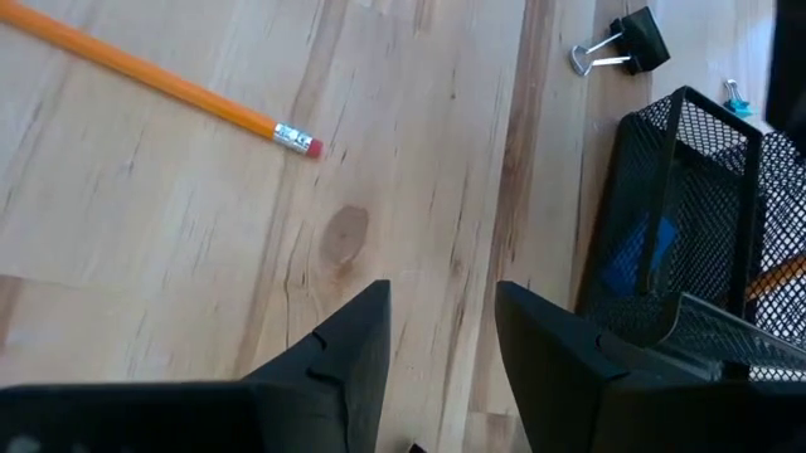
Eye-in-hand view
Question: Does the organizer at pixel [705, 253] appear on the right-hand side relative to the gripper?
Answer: yes

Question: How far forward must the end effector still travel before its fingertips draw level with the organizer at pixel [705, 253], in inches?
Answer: about 4.0 in

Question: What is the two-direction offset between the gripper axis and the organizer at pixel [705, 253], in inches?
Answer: 5.8 in to the right, 1.3 in down

